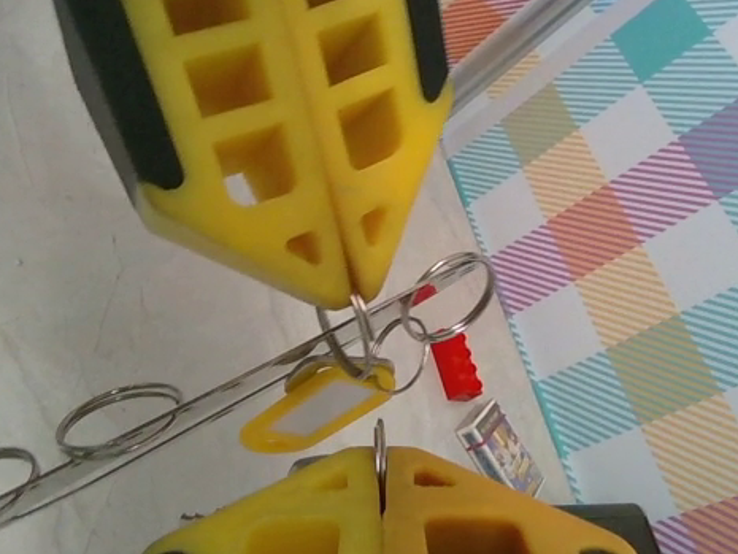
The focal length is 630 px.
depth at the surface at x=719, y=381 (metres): 0.604
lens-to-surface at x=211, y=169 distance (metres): 0.084
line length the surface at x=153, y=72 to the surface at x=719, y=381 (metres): 0.655
